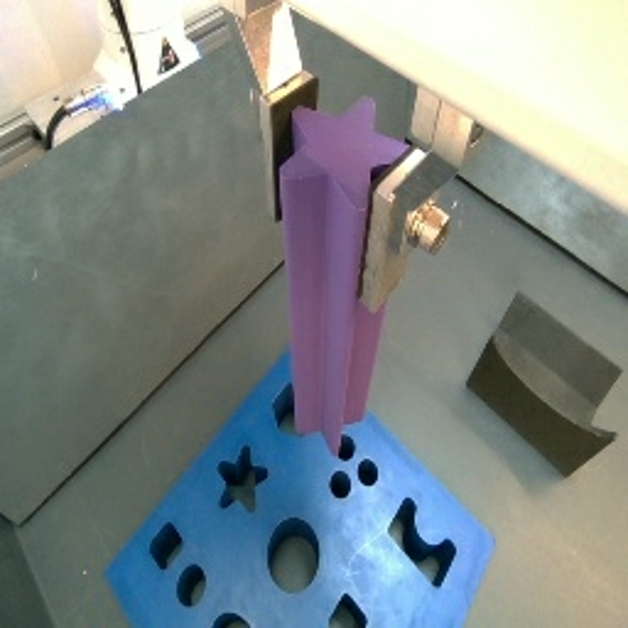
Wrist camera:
> which is nearer, the point at [57, 192] or the long purple star-section prism at [332, 285]
the long purple star-section prism at [332, 285]
> How far away from the viewer does the point at [388, 307] sit (cm)?
48.5 centimetres
> what is distance of the point at [57, 388] to the camera
Report lengths in cm.
37.0 centimetres
> Find the depth of the point at [312, 275]. Report lengths in cm.
15.8 centimetres
